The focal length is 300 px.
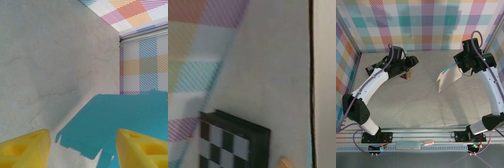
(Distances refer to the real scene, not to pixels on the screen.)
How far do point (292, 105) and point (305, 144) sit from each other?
74 mm

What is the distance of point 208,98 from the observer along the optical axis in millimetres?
735

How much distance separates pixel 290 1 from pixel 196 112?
39.0 cm

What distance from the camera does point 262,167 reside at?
0.58 meters

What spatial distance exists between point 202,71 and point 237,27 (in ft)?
0.42

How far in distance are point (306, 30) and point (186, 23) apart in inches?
8.82

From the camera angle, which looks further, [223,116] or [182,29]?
[223,116]

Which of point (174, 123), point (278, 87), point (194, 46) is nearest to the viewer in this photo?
point (278, 87)

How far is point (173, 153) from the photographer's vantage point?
0.85 m

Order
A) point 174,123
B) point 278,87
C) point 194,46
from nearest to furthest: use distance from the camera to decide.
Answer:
point 278,87 → point 194,46 → point 174,123

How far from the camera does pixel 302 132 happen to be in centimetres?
51.6

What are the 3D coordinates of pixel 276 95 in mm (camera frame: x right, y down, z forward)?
(47, 22, 559)

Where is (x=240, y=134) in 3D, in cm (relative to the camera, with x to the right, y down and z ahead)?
(-2.0, 9.7, 58.0)

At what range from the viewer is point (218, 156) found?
2.107 ft

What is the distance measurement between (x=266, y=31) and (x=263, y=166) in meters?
0.26

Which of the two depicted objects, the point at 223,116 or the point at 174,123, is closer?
the point at 223,116

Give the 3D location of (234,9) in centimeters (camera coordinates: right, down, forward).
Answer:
(-3.1, -14.6, 61.5)

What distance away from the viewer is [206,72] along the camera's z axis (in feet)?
2.29

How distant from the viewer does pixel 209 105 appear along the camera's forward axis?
727 millimetres

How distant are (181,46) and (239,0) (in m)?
0.14

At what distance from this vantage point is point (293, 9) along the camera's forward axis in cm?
51.5

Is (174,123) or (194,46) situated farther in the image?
(174,123)

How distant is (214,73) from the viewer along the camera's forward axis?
2.344 feet
